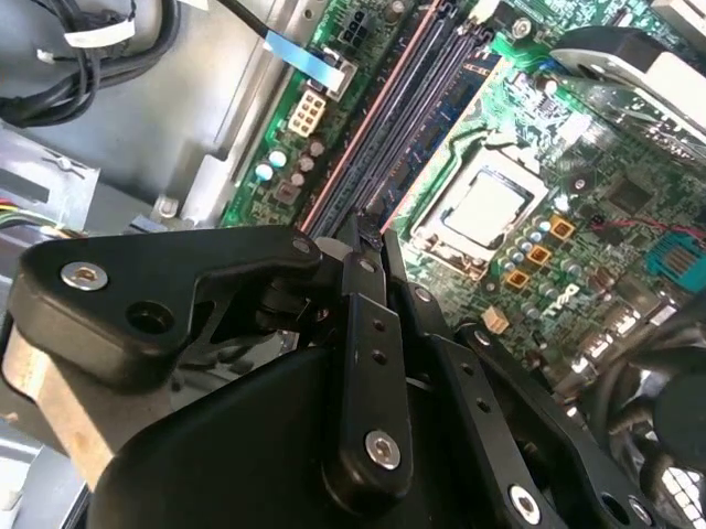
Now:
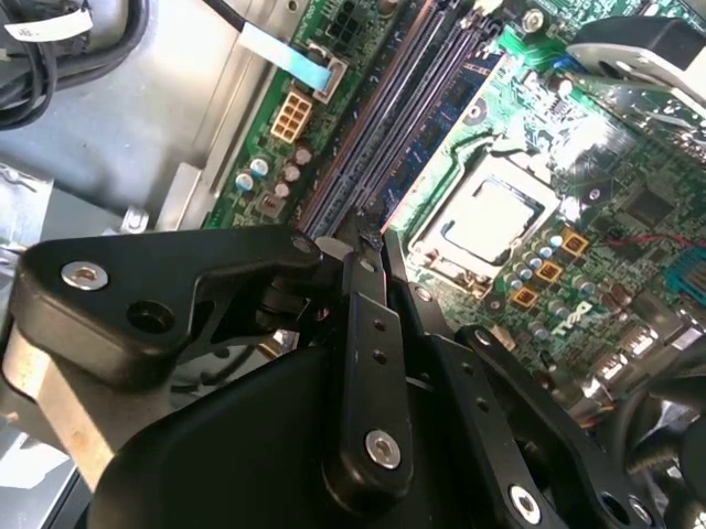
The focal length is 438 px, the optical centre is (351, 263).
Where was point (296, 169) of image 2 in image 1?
[310, 160]
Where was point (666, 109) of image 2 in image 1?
[634, 106]
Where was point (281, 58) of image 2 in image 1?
[299, 61]
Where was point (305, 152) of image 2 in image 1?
[318, 145]
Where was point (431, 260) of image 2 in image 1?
[432, 245]
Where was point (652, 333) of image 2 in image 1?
[635, 313]
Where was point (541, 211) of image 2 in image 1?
[531, 199]
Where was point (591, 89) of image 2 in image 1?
[573, 89]
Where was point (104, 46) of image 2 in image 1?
[140, 50]
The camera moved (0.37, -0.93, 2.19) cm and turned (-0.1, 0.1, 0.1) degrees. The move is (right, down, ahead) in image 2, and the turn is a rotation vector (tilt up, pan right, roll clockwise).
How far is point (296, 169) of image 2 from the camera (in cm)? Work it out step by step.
In image 1: (310, 160)
Lens distortion: small
Without the rotation = (310, 160) rotated by (0.1, -0.1, -0.1) degrees = (309, 159)
Shift in x = 309 − 296 = 13 px
Pixels from centre = 309 − 351 = -42 px
Depth = (focal length × move right − pixels from centre × move ahead) ÷ shift = (438 × 0.37 − (-42) × 2.19) ÷ 13 = (162.06 − (-91.98)) ÷ 13 = 254.04 ÷ 13 = 19.5 cm
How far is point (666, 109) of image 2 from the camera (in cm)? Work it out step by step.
In image 1: (634, 106)
Lens distortion: small
Without the rotation = (634, 106) rotated by (0.1, -0.1, -0.1) degrees = (633, 105)
Shift in x = 633 − 666 = -33 px
Pixels from centre = 633 − 351 = 282 px
Depth = (focal length × move right − pixels from centre × move ahead) ÷ shift = (438 × 0.37 − 282 × 2.19) ÷ (-33) = (162.06 − 617.58) ÷ (-33) = -455.52 ÷ (-33) = 13.8 cm
